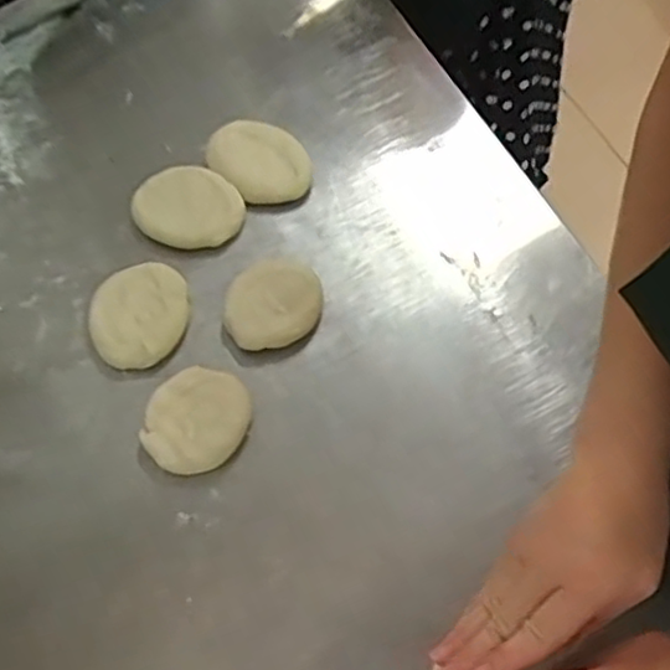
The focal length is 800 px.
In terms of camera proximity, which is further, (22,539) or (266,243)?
(266,243)

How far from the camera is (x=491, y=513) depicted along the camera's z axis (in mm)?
514

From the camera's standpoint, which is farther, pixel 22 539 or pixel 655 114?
pixel 22 539

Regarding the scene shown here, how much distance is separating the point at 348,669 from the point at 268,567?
0.08 meters

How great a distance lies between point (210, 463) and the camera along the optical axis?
528 mm

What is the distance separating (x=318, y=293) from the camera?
576 millimetres

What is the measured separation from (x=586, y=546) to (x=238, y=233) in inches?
13.61

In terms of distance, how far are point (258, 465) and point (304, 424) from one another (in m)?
0.04

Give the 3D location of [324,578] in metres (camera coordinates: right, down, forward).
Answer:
(-0.007, 0.156, 0.503)

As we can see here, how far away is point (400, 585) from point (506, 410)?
0.456 feet

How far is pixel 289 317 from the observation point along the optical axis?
1.857ft

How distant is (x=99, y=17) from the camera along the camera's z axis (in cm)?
72.0

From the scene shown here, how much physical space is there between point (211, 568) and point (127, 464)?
0.315ft

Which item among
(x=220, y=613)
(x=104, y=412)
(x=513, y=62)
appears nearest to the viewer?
(x=220, y=613)

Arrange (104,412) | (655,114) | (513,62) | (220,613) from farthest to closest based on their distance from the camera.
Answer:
1. (513,62)
2. (104,412)
3. (220,613)
4. (655,114)

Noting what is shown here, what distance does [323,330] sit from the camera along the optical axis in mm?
569

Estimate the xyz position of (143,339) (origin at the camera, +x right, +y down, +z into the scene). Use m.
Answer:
(-0.133, 0.003, 0.561)

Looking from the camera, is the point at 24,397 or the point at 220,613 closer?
the point at 220,613

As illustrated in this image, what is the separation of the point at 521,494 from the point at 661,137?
0.24 metres

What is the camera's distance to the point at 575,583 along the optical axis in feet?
1.31

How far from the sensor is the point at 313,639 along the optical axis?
0.49 meters

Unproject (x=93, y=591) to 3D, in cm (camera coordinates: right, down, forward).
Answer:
(-15.3, 16.2, 50.4)

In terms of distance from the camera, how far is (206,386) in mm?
544
